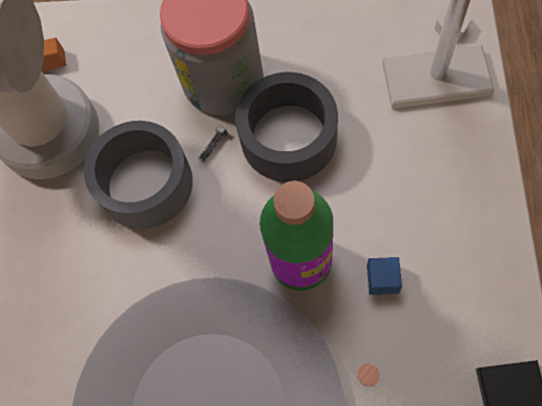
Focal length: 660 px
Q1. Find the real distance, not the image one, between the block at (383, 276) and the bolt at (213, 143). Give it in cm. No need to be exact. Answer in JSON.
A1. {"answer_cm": 22}

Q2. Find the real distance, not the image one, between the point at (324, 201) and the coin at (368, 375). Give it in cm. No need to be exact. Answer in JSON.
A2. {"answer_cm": 18}

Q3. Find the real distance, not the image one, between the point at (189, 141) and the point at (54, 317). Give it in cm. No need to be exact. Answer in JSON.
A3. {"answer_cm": 22}

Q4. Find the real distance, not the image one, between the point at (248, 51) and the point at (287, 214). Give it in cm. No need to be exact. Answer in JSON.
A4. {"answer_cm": 21}

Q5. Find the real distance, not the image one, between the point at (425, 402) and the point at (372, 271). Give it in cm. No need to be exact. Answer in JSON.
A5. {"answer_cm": 12}

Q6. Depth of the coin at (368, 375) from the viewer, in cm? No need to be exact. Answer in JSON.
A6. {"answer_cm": 60}

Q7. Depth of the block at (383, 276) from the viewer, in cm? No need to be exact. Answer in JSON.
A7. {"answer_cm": 60}

